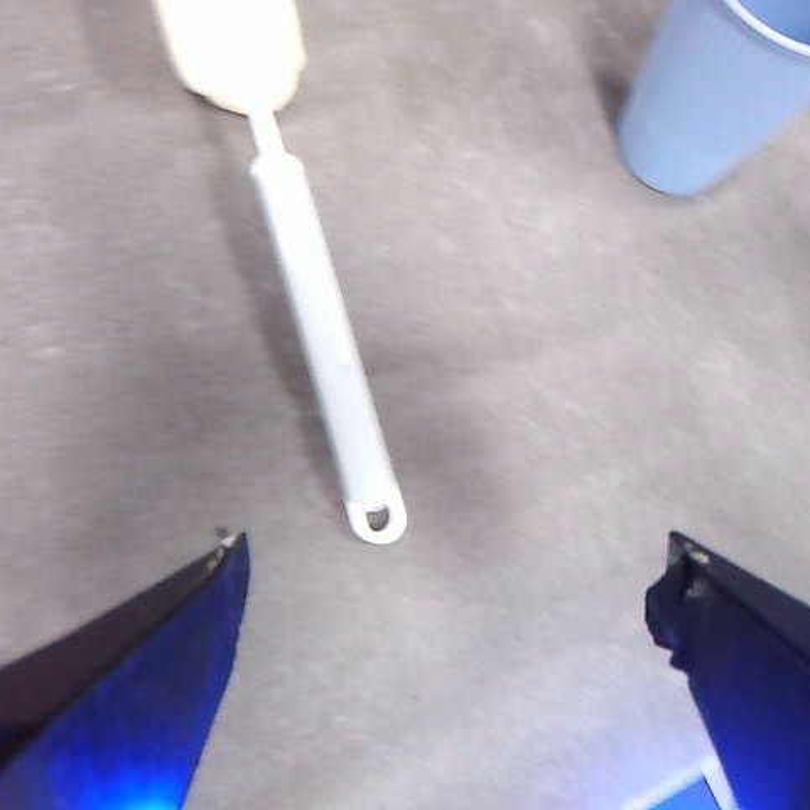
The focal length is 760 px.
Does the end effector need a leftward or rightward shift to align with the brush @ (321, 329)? left
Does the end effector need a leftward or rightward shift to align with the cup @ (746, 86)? right
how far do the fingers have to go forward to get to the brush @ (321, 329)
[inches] roughly 7.3 inches
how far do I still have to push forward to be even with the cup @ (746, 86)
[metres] roughly 0.225 metres
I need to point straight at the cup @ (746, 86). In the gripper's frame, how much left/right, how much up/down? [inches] right: 4.5 inches, up: 3.3 inches
